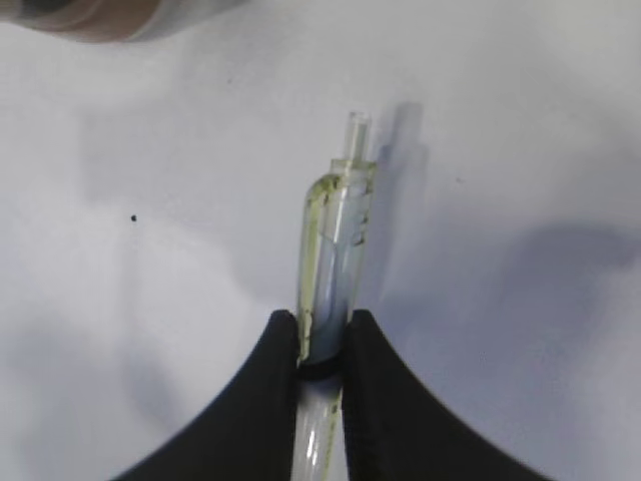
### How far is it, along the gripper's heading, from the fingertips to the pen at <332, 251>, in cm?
0.9 centimeters

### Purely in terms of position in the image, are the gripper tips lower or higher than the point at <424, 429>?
higher

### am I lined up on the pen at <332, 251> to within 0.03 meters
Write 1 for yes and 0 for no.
1

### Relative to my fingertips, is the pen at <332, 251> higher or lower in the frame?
higher

